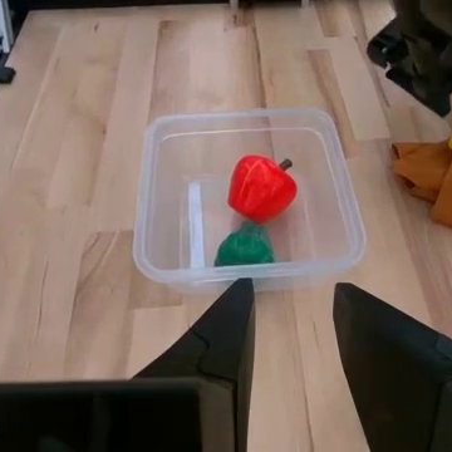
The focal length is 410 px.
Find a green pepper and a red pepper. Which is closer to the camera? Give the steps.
Green pepper: pixel (244, 250), depth: about 31.7 cm
Red pepper: pixel (263, 187), depth: about 35.2 cm
Comparison: 31.7 < 35.2
Closer: green pepper
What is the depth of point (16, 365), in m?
0.312
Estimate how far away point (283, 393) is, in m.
0.302
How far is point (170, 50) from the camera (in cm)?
54.7
